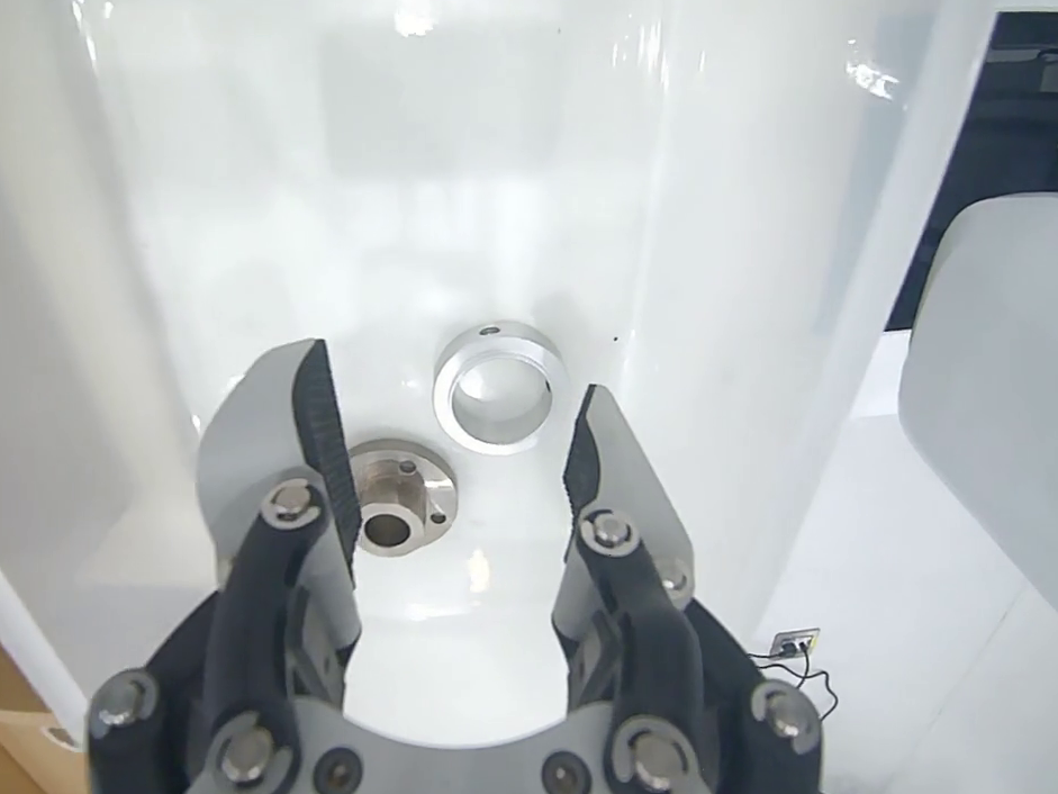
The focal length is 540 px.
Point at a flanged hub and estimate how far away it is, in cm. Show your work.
Position in the image: (398, 506)
Edge pixels: (400, 440), (412, 552)
Apparent size = √((412 - 400)² + (552 - 440)²) = 113 px
True size ≈ 4.5 cm
Distance from the camera = focal length × true size / apparent size = 540 × 4.5 / 113 = 21.5 cm
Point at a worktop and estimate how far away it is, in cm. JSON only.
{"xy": [470, 190], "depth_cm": 17.1}
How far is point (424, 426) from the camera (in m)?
0.22
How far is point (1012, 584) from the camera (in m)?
1.51
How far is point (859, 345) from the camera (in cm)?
10.4
